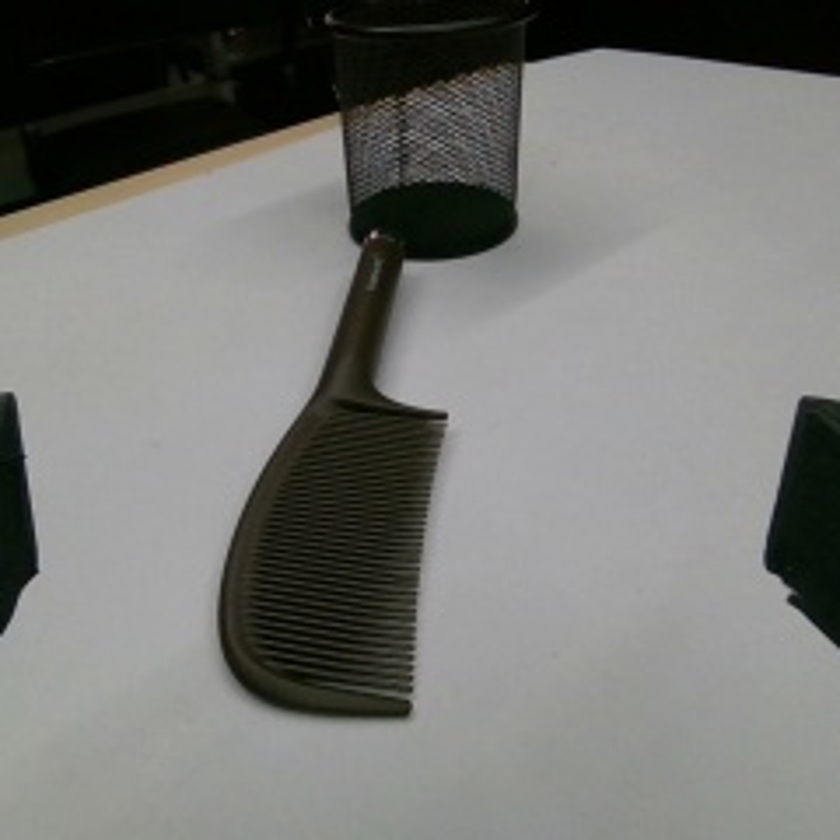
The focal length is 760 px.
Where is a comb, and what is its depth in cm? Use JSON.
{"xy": [316, 603], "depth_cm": 19.0}
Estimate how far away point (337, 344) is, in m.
0.273
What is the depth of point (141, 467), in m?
0.246
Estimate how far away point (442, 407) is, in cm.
25.9
